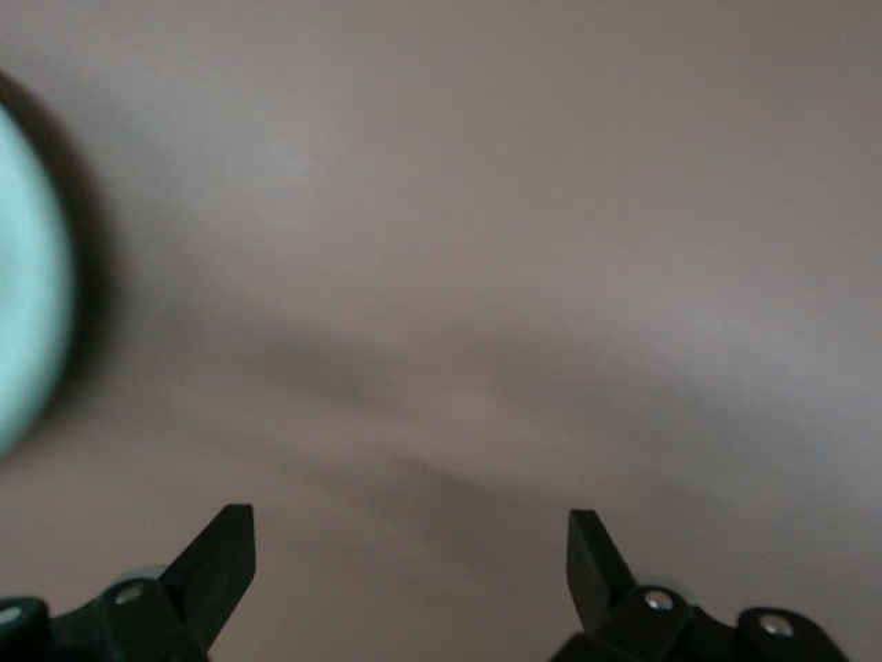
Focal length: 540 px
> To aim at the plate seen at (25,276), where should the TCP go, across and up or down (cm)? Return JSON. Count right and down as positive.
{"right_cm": -16.7, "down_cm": -8.2}
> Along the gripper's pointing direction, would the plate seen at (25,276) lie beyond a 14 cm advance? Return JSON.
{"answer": false}
